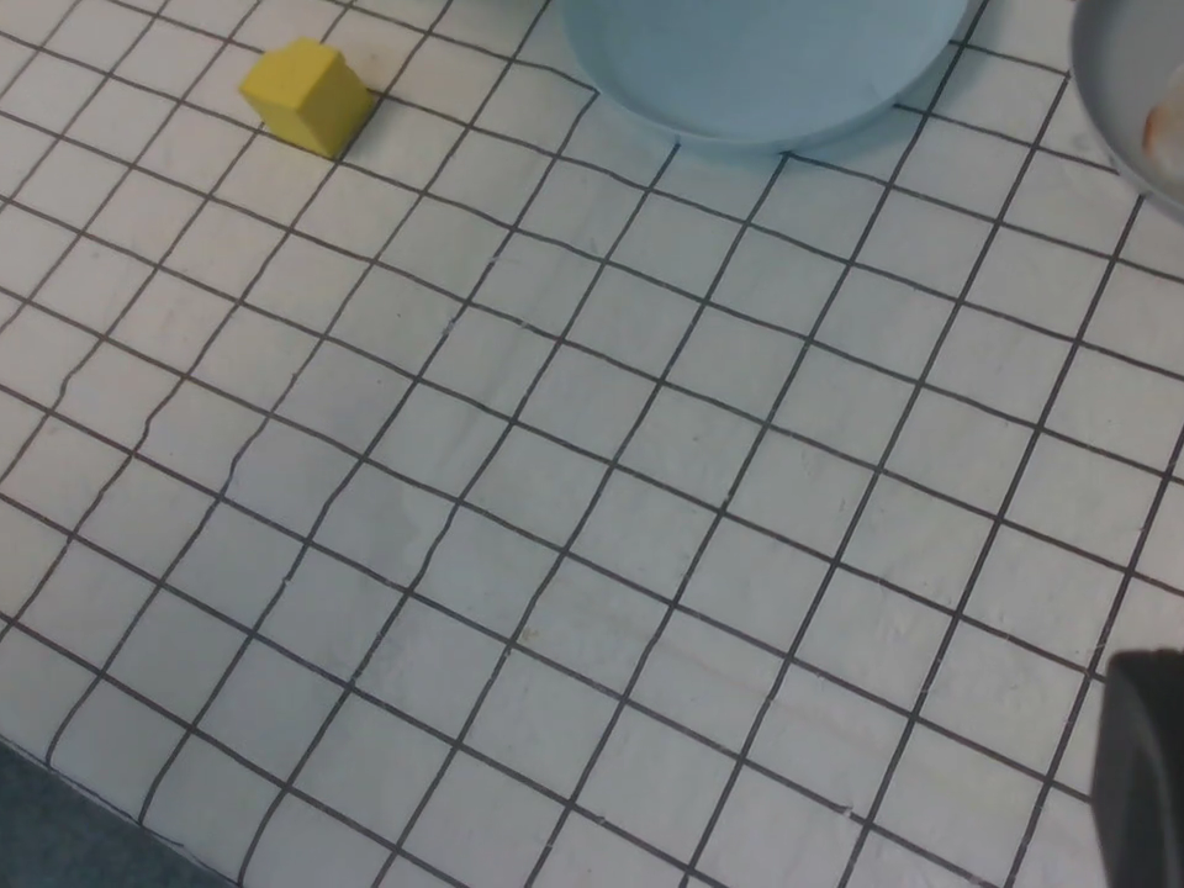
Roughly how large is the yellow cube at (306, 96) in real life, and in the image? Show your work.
Real size ~ 5.0 cm
Edge pixels: (276, 135), (341, 54)
Size in pixels = sqrt((341 - 276)**2 + (135 - 54)**2) = 104 px
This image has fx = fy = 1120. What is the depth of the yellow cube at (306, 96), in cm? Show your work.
Depth = focal length * real size / size in pixels = 1120 * 5.0 / 104 = 53.8 cm
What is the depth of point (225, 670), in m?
0.434
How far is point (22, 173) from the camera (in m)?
0.550
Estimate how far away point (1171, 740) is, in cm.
8.8
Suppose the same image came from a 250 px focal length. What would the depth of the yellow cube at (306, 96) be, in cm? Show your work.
Depth = focal length * real size / size in pixels = 250 * 5.0 / 104 = 12.0 cm
